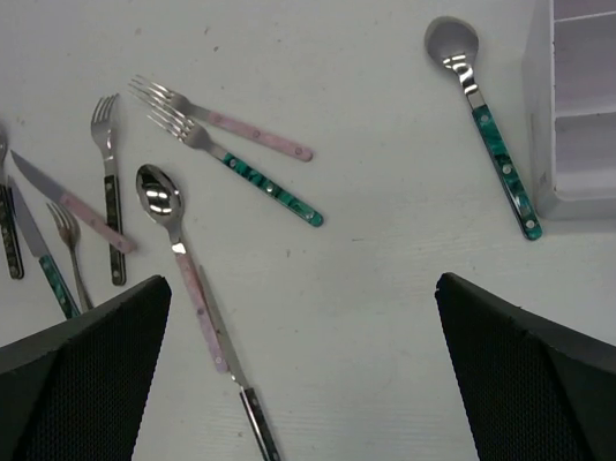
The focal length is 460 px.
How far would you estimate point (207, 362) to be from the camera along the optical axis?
0.410 m

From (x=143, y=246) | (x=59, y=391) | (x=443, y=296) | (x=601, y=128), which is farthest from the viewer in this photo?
(x=143, y=246)

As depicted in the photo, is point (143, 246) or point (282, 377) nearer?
point (282, 377)

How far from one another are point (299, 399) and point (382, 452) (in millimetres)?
77

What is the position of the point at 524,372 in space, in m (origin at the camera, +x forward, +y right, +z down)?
(0.092, 0.044, 0.029)

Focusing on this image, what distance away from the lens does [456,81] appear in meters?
0.386

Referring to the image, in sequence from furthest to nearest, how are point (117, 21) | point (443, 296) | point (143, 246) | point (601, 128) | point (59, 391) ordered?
point (117, 21)
point (143, 246)
point (601, 128)
point (443, 296)
point (59, 391)

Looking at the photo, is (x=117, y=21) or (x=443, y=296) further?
(x=117, y=21)

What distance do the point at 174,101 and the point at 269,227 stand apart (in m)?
0.177

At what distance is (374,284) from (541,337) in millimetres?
287

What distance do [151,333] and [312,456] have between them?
284 millimetres

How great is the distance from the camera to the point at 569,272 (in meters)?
0.335

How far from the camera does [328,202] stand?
402 mm

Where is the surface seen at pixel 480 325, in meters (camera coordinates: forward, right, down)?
(0.114, 0.043, 0.024)

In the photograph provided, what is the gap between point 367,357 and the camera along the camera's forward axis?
14.51 inches

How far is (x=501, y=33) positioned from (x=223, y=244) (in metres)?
0.307

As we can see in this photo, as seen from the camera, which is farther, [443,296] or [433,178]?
[433,178]

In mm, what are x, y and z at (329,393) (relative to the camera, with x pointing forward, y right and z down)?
(373, 17, 133)

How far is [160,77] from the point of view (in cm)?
48.3

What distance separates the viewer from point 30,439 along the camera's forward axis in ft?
0.248

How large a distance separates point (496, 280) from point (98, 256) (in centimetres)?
38.0

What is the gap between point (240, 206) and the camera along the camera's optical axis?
42.7 cm

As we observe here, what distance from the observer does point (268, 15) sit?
455 mm
